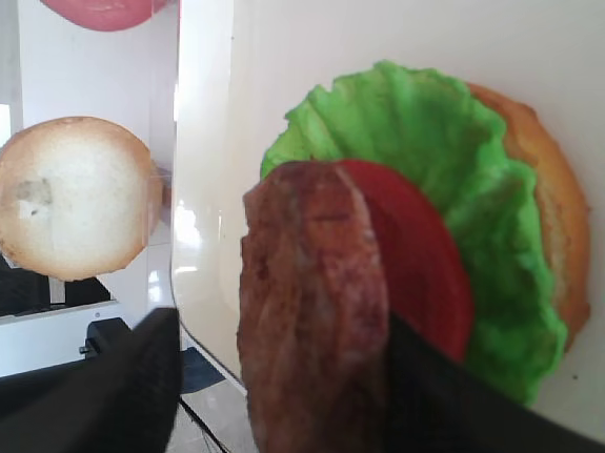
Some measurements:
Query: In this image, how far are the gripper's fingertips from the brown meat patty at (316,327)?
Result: Around 1.9cm to the brown meat patty at (316,327).
